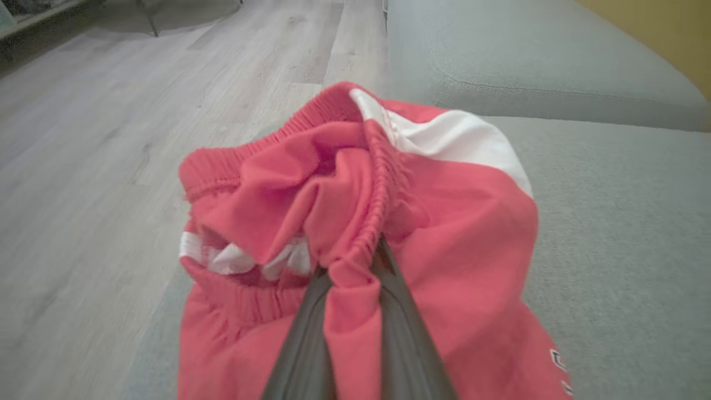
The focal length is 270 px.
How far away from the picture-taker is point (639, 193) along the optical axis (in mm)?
224

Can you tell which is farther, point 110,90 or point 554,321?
point 110,90

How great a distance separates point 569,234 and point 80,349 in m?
0.786

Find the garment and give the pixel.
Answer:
(456,233)

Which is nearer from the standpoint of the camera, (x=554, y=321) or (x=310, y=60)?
(x=554, y=321)

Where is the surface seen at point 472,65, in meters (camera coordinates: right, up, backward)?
(0.205, 0.257, -0.466)

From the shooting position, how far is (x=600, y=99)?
0.441 m

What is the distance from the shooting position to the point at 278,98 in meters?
1.050

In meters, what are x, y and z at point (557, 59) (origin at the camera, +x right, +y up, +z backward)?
(0.360, 0.273, -0.466)

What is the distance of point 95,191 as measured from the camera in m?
0.734

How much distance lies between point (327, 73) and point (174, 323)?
1.219 metres

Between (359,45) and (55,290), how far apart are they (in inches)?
59.21

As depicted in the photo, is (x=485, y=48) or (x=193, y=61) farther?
(x=193, y=61)

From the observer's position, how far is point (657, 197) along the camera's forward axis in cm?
22.1

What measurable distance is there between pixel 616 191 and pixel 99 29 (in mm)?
2452

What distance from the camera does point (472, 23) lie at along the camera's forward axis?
56.2 centimetres

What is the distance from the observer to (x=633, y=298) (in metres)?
0.164

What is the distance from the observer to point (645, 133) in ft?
0.973
